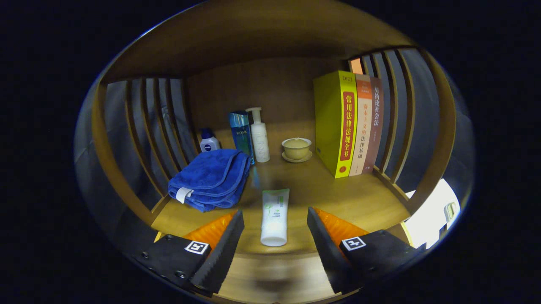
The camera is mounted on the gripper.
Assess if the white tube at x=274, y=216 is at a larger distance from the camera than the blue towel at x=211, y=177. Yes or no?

no

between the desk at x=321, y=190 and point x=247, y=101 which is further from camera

point x=247, y=101

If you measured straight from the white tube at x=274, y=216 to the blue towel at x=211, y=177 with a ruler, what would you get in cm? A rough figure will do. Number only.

18

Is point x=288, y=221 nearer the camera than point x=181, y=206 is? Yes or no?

yes

